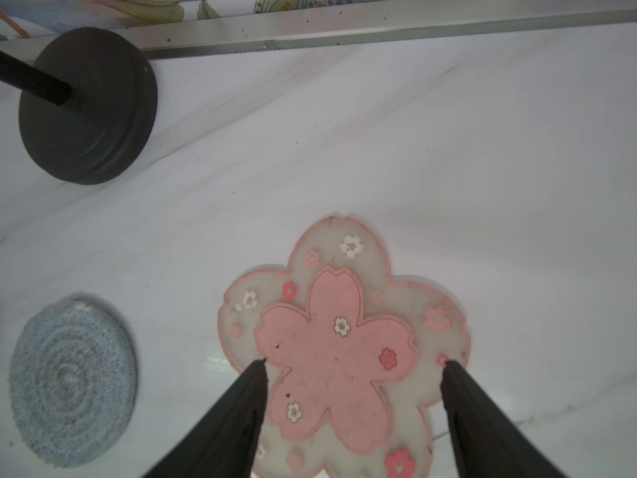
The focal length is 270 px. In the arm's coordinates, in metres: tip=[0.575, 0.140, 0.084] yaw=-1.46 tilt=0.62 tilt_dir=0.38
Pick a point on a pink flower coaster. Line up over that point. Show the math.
Pink flower coaster: pixel (356, 335)
Spot straight below the gripper: (370, 331)
Error right in the image ≈ -0.009 m
Error up in the image ≈ -0.003 m
Image right, in the arm's axes = (cos(yaw), sin(yaw)) = (cos(-1.46), sin(-1.46)) = (0.111, -0.994)
Image up, in the arm's axes = (-sin(yaw), cos(yaw)) = (0.994, 0.111)
Move = error right × image right + error up × image up = -0.009 × (0.111, -0.994) + (-0.003) × (0.994, 0.111) = (-0.004, 0.009) m
Goal = tip + move = (0.575, 0.140) + (-0.004, 0.009) = (0.571, 0.149) m
Length of the move = √((-0.004)² + 0.009²) = 0.010 m
Lined up before moving (within 0.02 m)? 0.010 < 0.02, so yes
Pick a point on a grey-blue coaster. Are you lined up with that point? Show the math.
Grey-blue coaster: pixel (72, 367)
Spot straight below the gripper: (370, 331)
Error right in the image ≈ -0.214 m
Error up in the image ≈ -0.032 m
Image right, in the arm's axes = (cos(yaw), sin(yaw)) = (cos(-1.46), sin(-1.46)) = (0.111, -0.994)
Image up, in the arm's axes = (-sin(yaw), cos(yaw)) = (0.994, 0.111)
Move = error right × image right + error up × image up = -0.214 × (0.111, -0.994) + (-0.032) × (0.994, 0.111) = (-0.056, 0.209) m
Goal = tip + move = (0.575, 0.140) + (-0.056, 0.209) = (0.519, 0.349) m
Length of the move = √((-0.056)² + 0.209²) = 0.216 m
Lined up (within 0.02 m)? 0.216 ≥ 0.02, so no
